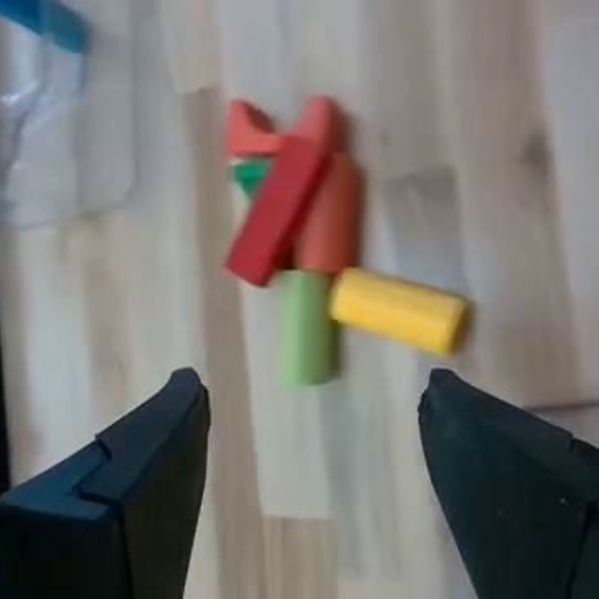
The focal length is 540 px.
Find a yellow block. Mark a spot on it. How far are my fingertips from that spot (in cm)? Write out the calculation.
Where the fingertips would meet: pixel (313, 399), depth ≈ 11.0 cm
Yellow block: pixel (403, 310), depth ≈ 25.7 cm
Forward = object depth - fingertip depth = 25.7 - 11.0 = 14.7 cm
Right of the fingertips ≈ 5.7 cm
Down from the fingertips ≈ -1.6 cm
Straight-line distance = sqrt(forward^2 + right^2 + down^2) = sqrt(14.7^2 + 5.7^2 + (-1.6)^2) = 15.8 cm
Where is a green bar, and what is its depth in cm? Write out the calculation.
Pixel: (308, 326)
Edges: (306, 271), (310, 382)
Size in pixels = sqrt((310 - 306)^2 + (382 - 271)^2) = 111 px
Real size ≈ 5.8 cm
Distance = focal length * real size / size in pixels = 540 * 5.8 / 111 = 28.2 cm
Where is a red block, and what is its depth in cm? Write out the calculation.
Pixel: (285, 192)
Edges: (245, 280), (310, 142)
Size in pixels = sqrt((310 - 245)^2 + (280 - 142)^2) = 153 px
Real size ≈ 7.5 cm
Distance = focal length * real size / size in pixels = 540 * 7.5 / 153 = 26.5 cm
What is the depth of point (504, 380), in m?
0.26
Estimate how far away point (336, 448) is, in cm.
30.0
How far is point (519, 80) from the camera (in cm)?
25.9
